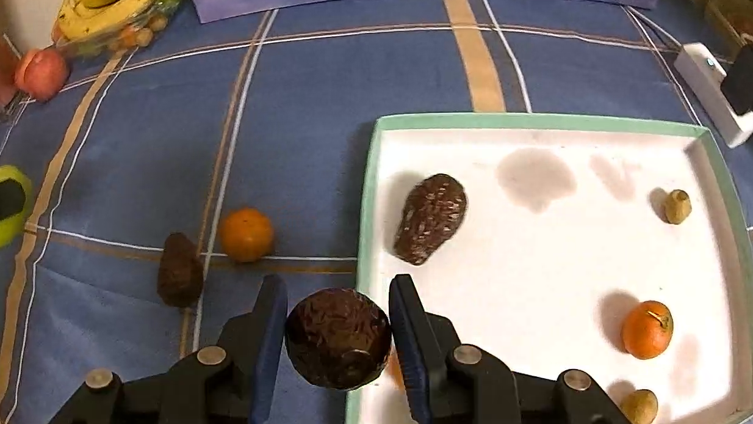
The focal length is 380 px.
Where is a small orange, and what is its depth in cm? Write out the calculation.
Pixel: (245, 231)
Opposite edges: (222, 247), (270, 223)
Size in pixels = sqrt((270 - 222)**2 + (247 - 223)**2) = 54 px
True size ~ 3.5 cm
Depth = focal length * true size / size in pixels = 380 * 3.5 / 54 = 24.6 cm
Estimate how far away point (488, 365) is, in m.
0.069
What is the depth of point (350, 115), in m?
0.290
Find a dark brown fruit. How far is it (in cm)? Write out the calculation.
Pixel: (435, 206)
Opposite edges: (412, 264), (448, 175)
Size in pixels = sqrt((448 - 412)**2 + (264 - 175)**2) = 96 px
True size ~ 5.6 cm
Depth = focal length * true size / size in pixels = 380 * 5.6 / 96 = 22.2 cm
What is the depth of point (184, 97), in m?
0.344
